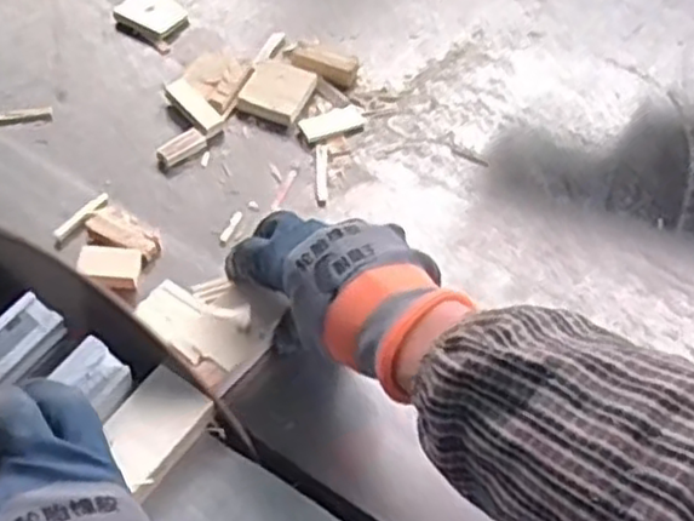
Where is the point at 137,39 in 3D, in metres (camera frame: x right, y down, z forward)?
(-0.177, -0.187, 0.709)

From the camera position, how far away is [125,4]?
719 mm

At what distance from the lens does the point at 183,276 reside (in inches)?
22.27

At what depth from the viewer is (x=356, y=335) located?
1.481ft

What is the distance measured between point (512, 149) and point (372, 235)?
0.23 m

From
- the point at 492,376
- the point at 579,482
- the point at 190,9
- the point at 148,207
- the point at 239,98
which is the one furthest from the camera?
the point at 190,9

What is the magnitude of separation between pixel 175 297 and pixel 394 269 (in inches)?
6.41

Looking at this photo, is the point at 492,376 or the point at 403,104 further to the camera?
the point at 403,104

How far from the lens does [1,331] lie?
1.519 ft

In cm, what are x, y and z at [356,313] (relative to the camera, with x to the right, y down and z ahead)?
(0.5, 2.8, 44.9)

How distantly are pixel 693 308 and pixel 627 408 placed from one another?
29.0 centimetres

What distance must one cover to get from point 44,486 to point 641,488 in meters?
0.26

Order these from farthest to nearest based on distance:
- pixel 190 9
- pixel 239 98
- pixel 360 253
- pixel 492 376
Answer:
pixel 190 9
pixel 239 98
pixel 360 253
pixel 492 376

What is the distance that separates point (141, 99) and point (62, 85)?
2.66 inches

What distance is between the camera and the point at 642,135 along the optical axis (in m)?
0.69

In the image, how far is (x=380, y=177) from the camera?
639 millimetres

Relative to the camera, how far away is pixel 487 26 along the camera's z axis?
754 millimetres

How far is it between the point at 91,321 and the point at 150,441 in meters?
0.10

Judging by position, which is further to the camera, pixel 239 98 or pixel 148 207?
pixel 239 98

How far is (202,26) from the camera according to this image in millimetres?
731

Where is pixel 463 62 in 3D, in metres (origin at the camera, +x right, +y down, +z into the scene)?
(0.099, -0.169, 0.724)

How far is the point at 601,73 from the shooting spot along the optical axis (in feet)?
2.37

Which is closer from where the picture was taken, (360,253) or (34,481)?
(34,481)
